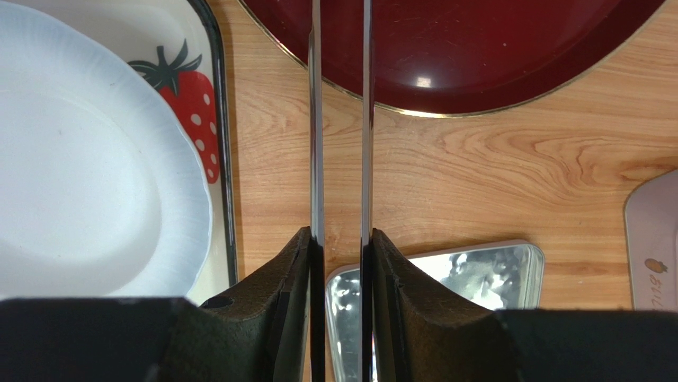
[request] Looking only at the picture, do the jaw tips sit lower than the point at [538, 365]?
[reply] no
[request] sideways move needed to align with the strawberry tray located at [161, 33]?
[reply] left: 10.7 centimeters
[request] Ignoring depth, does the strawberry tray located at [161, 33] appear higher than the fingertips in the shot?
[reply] yes
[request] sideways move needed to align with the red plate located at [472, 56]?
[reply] right: 8.3 centimeters
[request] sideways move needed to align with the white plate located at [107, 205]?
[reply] left: 15.7 centimeters
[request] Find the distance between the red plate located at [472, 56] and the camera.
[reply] 22.3 centimeters
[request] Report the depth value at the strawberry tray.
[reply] 19.9 centimeters
